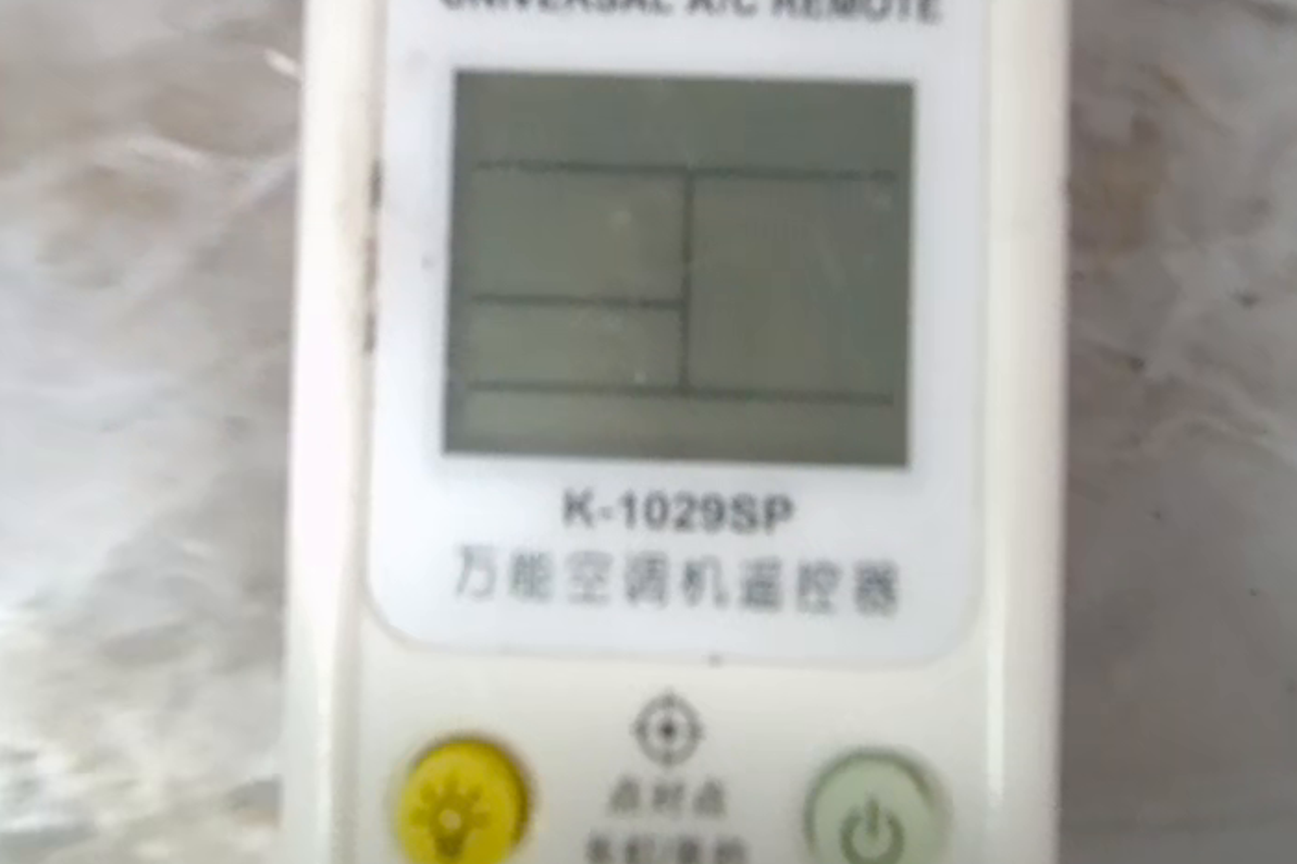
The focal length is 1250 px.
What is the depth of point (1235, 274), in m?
0.109
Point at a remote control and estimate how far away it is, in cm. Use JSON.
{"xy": [679, 326], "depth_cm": 7.7}
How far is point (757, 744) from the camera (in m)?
0.075
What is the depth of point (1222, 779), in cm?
10.7
